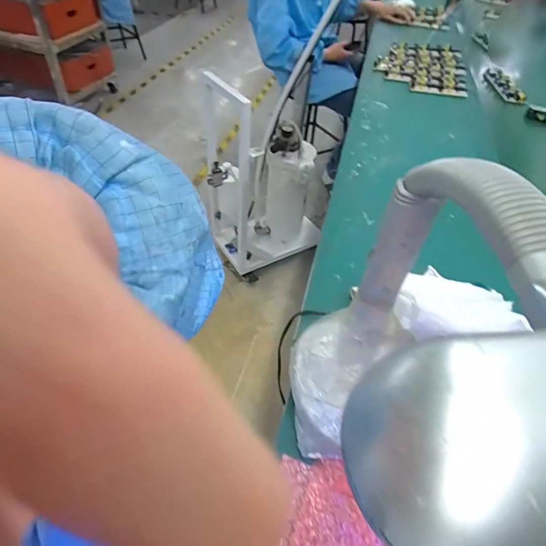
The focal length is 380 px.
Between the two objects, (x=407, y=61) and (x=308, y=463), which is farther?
(x=407, y=61)

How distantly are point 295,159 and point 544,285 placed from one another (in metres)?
1.278

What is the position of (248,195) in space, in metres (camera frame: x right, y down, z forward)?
(-0.091, -0.295, 1.460)

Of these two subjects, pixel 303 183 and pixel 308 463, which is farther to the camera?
pixel 303 183

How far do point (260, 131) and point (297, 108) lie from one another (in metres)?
0.162

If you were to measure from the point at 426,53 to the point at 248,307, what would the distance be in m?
1.107

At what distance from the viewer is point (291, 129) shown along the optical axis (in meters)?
1.317

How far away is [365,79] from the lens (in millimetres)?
1255

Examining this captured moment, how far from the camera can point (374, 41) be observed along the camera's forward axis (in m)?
1.515

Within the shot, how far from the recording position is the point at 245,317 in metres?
1.419

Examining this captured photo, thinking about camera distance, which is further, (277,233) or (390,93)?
(277,233)

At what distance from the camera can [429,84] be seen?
1168 mm

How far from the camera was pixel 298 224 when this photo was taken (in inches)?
66.32

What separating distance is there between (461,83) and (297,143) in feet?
1.754

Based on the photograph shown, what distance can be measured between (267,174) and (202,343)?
0.655 metres

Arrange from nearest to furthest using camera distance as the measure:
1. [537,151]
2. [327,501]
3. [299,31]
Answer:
1. [327,501]
2. [537,151]
3. [299,31]

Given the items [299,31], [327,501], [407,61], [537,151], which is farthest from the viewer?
[299,31]

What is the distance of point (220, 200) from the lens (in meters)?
1.762

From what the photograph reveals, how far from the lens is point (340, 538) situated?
35.6cm

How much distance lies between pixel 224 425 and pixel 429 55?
1.425 m

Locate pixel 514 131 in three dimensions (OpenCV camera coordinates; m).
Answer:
(0.717, -0.420, 1.142)

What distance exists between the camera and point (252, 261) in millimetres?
1567

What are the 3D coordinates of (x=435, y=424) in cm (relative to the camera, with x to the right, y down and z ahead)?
(6.5, 6.1, 15.4)
